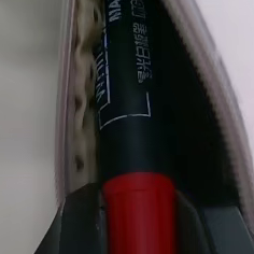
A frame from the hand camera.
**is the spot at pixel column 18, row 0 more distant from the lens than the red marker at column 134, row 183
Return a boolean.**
true

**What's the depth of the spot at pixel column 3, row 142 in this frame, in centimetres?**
14.8cm

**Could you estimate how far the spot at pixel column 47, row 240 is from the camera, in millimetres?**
73mm

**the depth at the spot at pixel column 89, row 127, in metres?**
0.108m

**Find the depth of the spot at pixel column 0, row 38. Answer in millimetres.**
158mm

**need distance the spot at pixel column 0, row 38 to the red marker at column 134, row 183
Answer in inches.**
3.8in

